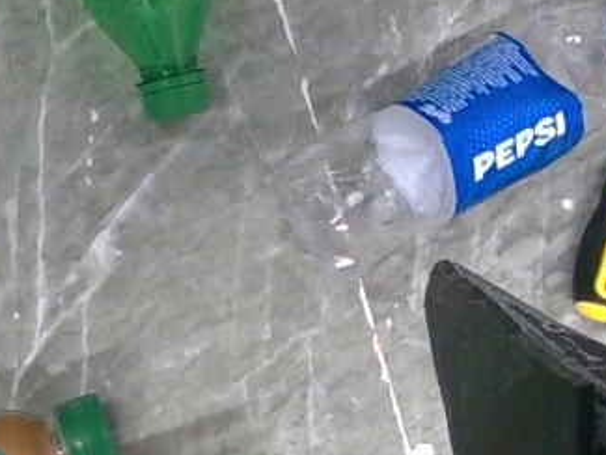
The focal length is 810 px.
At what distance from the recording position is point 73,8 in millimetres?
361

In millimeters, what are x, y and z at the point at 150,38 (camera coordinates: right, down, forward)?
(-65, -80, 332)

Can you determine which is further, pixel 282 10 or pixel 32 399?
pixel 282 10

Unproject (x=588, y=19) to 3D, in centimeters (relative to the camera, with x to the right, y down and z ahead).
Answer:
(14.5, -10.7, 41.9)

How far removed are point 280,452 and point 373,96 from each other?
17.4cm

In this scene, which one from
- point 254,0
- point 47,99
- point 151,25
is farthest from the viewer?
point 254,0

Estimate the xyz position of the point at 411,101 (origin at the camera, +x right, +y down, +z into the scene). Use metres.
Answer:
(0.046, -0.055, 0.355)

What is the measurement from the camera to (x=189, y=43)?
0.34 metres

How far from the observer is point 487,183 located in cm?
35.9

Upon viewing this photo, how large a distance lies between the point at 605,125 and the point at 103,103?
25.5 centimetres

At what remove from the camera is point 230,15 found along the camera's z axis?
1.246 feet

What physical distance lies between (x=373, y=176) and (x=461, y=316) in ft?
0.86

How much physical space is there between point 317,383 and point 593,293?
0.14 metres

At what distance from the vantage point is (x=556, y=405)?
3.76 inches

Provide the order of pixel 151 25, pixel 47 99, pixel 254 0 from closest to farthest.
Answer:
1. pixel 151 25
2. pixel 47 99
3. pixel 254 0

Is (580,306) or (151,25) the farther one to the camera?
(580,306)

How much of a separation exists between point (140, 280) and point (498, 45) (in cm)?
19.8

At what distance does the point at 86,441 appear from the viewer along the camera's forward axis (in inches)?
12.15

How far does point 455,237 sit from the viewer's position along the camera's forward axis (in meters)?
0.40

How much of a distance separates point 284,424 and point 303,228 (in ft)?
0.29

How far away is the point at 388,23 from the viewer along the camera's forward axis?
0.40 metres

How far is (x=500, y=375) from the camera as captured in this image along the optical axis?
0.375ft
